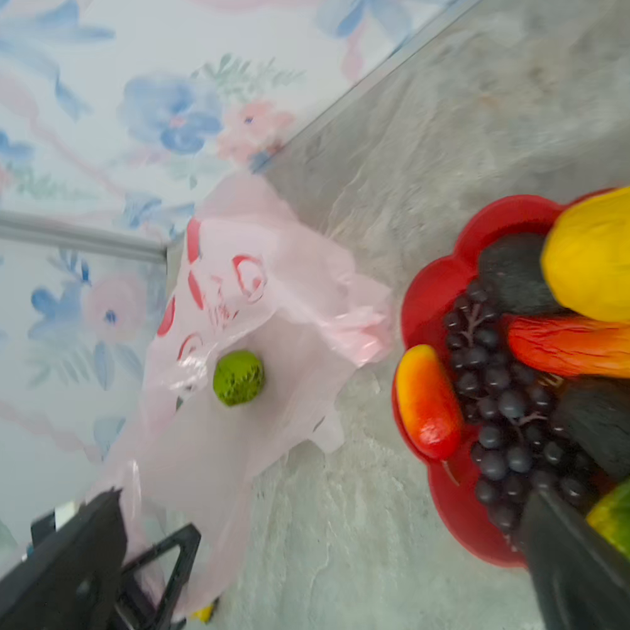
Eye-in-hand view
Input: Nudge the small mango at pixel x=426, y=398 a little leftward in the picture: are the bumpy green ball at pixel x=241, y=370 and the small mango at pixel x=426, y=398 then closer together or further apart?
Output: Closer together.
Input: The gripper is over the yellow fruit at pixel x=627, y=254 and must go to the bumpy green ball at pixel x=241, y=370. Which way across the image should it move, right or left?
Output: Left.
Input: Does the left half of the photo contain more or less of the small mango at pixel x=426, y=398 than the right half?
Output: Less.
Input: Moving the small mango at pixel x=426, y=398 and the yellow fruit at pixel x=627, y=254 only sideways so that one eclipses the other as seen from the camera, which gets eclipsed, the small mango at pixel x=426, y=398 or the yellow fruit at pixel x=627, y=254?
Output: The small mango.
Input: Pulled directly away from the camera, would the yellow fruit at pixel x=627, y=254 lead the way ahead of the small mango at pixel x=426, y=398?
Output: No.
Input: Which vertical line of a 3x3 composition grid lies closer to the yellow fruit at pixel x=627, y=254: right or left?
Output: Right.
